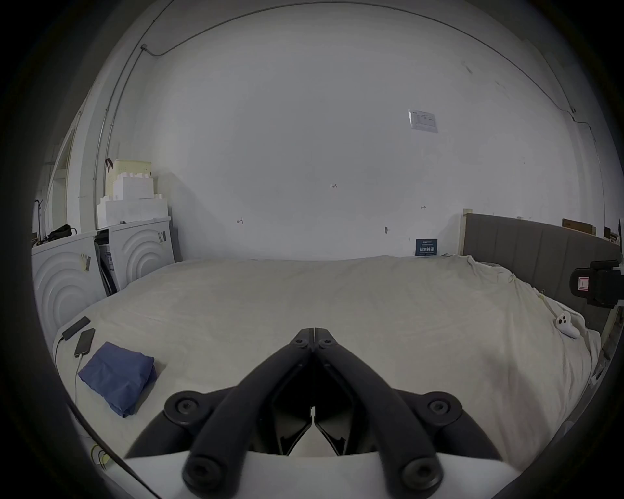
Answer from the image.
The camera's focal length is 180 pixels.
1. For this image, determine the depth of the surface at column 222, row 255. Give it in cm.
Approx. 127.5cm.
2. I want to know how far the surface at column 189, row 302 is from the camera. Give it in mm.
Approx. 566mm.
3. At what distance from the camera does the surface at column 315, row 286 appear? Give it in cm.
Approx. 72.6cm.
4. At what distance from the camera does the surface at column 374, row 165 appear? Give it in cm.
Approx. 105.2cm.
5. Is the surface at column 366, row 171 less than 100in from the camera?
Yes.
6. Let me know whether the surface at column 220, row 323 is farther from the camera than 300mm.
Yes.
